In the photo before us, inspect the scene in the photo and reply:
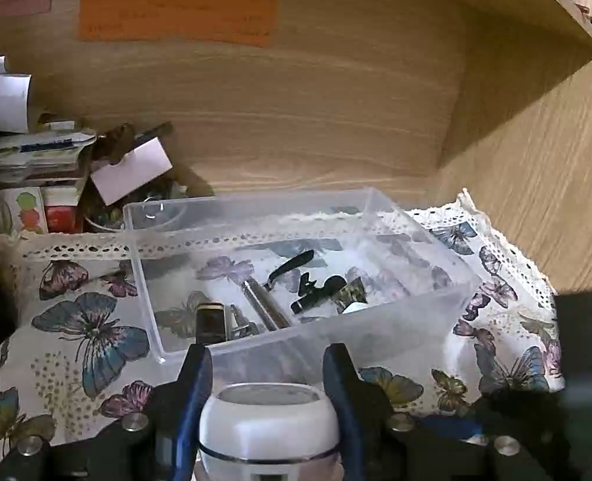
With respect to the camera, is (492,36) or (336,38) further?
(492,36)

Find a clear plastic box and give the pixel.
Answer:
(421,307)

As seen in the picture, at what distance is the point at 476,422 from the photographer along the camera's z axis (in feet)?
0.57

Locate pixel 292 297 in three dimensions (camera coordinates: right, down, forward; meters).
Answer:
(-0.003, 0.052, 0.325)

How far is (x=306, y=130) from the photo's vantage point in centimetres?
43.9

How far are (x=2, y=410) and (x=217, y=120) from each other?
35.1 cm

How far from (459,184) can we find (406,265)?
0.25 metres

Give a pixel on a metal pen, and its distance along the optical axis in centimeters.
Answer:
(266, 304), 30.0 centimeters

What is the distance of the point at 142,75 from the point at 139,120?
50 millimetres

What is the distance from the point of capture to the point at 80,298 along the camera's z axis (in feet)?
0.83

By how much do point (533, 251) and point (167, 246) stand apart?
17.87 inches

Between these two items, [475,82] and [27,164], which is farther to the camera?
[475,82]

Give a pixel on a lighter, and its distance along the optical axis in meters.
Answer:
(211, 321), 0.262 meters

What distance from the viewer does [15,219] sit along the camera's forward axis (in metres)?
0.23

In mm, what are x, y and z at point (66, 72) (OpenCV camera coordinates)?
(-222, -173, 275)

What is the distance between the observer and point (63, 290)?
25.6 cm

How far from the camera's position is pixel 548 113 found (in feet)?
1.20

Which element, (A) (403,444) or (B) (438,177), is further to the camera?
(B) (438,177)

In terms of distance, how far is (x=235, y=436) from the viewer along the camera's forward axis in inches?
3.04

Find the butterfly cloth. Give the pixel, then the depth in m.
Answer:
[81, 329], 0.231 m

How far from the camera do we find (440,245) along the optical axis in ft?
1.02
